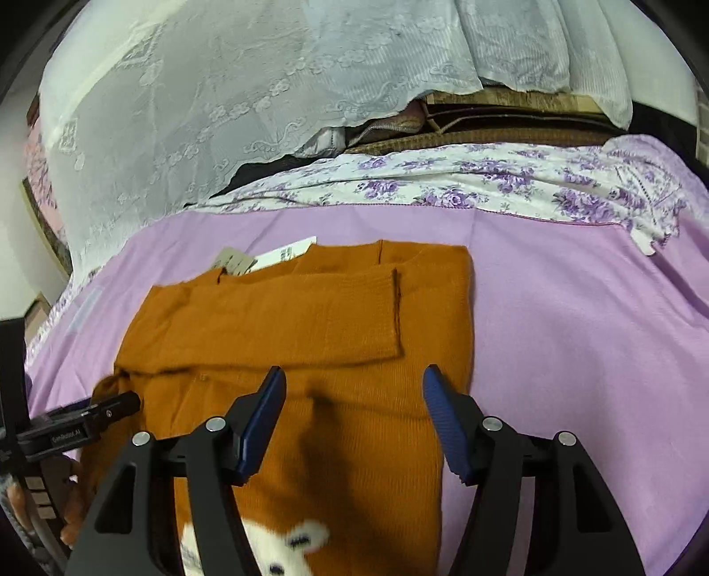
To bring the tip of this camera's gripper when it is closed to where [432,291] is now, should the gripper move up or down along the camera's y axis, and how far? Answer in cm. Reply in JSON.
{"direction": "up", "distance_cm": 4.3}

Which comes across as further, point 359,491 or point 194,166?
point 194,166

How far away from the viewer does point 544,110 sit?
1.169 ft

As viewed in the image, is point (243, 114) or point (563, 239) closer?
point (563, 239)

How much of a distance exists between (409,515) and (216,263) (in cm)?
33.8

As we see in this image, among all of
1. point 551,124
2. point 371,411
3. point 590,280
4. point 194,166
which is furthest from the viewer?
point 194,166

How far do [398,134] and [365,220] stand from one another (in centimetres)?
34.4

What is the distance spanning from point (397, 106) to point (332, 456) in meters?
0.554

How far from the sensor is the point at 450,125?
0.431m

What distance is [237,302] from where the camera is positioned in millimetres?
213

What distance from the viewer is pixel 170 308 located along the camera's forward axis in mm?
238

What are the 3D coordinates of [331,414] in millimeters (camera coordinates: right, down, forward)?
(-13, 57, 129)

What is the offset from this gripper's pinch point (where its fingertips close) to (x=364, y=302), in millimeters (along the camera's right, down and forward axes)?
(4, -36, 44)

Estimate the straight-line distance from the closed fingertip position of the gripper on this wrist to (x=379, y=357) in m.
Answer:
0.017

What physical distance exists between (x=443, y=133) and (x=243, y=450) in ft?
1.914

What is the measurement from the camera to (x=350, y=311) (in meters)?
0.171

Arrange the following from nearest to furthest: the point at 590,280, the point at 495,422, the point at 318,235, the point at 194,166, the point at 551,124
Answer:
1. the point at 495,422
2. the point at 590,280
3. the point at 318,235
4. the point at 551,124
5. the point at 194,166

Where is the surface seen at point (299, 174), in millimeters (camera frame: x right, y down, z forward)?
(-99, -221, 434)

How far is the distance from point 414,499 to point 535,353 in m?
0.101

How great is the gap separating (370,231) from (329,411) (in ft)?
0.606

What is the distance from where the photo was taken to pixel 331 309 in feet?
0.581

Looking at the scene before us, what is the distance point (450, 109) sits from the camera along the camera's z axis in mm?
425

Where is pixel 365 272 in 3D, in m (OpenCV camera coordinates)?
(0.006, -0.021, 0.199)

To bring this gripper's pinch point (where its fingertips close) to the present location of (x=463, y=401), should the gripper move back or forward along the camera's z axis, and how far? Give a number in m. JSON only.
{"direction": "back", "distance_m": 0.042}

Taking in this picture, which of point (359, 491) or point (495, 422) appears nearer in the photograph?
point (495, 422)

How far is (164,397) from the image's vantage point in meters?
0.161

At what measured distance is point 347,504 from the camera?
0.309ft
